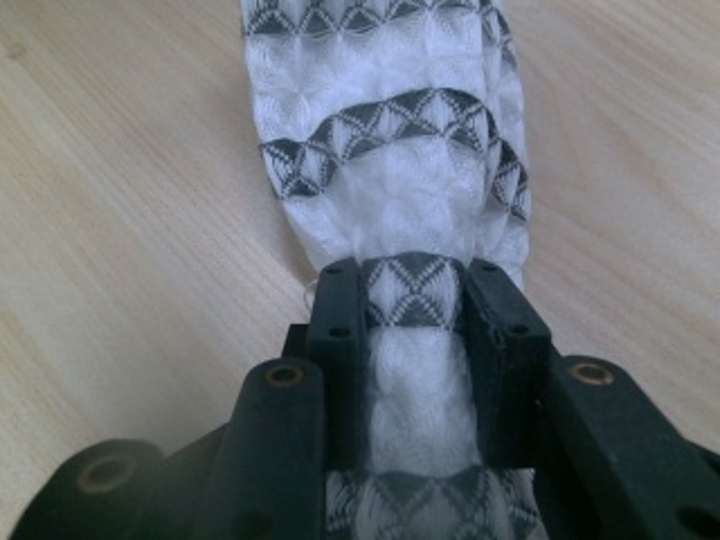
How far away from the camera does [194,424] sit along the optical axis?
0.352 ft

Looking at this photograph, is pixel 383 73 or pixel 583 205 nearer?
pixel 383 73

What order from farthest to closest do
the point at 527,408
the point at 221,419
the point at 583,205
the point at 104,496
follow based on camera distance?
the point at 583,205
the point at 221,419
the point at 527,408
the point at 104,496

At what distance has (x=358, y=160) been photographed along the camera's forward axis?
89mm

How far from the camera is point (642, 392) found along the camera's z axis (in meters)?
0.06

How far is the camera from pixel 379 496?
7.2 cm

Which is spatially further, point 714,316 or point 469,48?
point 714,316

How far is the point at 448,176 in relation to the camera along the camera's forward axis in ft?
0.28

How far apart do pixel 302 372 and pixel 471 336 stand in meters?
0.03

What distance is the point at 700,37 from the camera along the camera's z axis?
0.15 m

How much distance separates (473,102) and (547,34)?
0.09 meters

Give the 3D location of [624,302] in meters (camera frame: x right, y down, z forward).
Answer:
(0.065, 0.008, 0.118)

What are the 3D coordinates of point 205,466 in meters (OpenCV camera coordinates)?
(-0.020, 0.025, 0.062)

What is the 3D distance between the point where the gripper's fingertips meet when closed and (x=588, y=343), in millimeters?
45

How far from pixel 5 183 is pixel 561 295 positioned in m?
0.15

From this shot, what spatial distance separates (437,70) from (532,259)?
0.06 meters

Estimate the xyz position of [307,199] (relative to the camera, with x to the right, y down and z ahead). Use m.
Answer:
(-0.010, -0.014, 0.094)

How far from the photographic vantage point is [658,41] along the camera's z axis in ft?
0.49

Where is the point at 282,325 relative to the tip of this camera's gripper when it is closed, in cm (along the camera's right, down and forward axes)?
(-2.8, 0.7, 0.3)

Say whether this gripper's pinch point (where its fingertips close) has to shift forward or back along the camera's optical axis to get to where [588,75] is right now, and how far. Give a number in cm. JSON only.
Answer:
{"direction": "forward", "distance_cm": 3.2}

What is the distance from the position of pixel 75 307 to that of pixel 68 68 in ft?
0.25

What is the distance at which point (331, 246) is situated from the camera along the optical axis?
0.304ft

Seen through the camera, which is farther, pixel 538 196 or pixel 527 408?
pixel 538 196

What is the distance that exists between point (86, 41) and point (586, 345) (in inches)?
6.51

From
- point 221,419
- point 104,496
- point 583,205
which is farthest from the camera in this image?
point 583,205

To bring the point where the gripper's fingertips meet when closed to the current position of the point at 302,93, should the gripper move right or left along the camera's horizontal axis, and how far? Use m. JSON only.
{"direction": "left", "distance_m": 0.021}

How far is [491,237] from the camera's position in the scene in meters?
0.10
